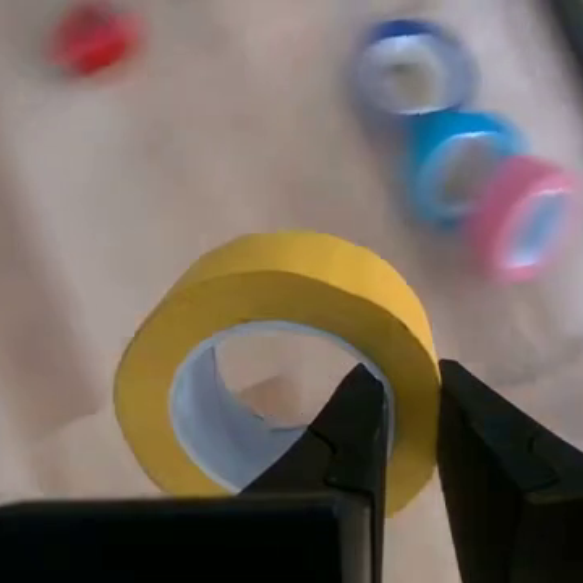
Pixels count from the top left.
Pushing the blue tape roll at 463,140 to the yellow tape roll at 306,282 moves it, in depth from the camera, closer
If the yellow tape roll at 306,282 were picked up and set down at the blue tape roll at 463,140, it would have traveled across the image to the right.
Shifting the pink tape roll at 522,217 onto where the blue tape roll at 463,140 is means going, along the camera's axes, 2.7 centimetres to the left, 3.8 centimetres up and 0.5 centimetres forward.
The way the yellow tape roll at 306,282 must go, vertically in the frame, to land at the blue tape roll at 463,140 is up.
